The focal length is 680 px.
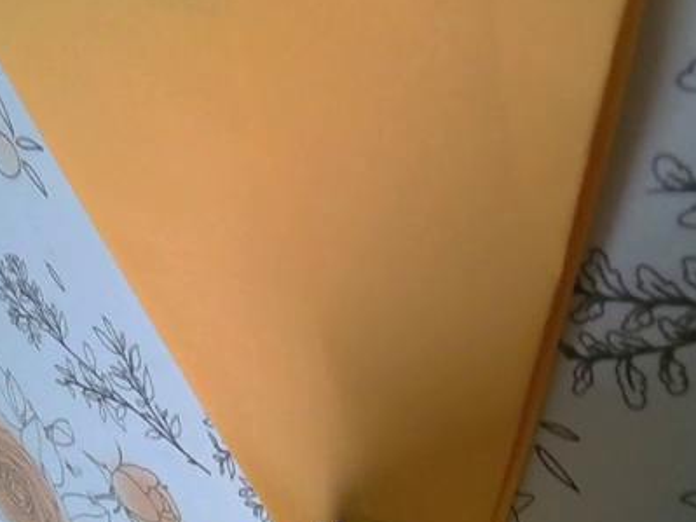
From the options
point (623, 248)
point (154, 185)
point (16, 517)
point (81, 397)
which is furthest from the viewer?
point (16, 517)

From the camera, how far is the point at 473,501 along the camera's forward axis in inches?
2.98

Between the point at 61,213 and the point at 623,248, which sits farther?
the point at 61,213

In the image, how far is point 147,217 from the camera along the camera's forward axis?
93 millimetres

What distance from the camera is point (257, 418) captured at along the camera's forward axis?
9.2 centimetres

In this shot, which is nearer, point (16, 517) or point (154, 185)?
point (154, 185)

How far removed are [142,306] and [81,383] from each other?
1.27 inches

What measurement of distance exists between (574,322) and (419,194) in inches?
0.74

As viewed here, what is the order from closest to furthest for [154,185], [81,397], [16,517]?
[154,185]
[81,397]
[16,517]

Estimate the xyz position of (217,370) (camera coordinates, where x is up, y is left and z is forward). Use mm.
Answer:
(-15, 18, 94)

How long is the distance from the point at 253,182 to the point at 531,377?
0.124 ft

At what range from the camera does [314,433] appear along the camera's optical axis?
0.284 feet

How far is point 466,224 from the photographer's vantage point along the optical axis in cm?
6.5

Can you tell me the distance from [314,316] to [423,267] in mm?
17

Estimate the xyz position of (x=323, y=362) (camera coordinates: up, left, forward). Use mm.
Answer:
(-12, 3, 82)

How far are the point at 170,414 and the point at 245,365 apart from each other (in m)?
0.025

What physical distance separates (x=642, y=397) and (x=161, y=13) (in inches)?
2.61

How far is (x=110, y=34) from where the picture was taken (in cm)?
8.6

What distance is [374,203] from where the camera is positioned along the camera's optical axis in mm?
71

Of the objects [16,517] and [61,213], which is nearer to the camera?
[61,213]

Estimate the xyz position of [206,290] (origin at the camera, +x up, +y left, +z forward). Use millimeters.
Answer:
(-4, 19, 90)

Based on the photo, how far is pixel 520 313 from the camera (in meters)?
0.065

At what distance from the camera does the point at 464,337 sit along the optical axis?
0.070 metres
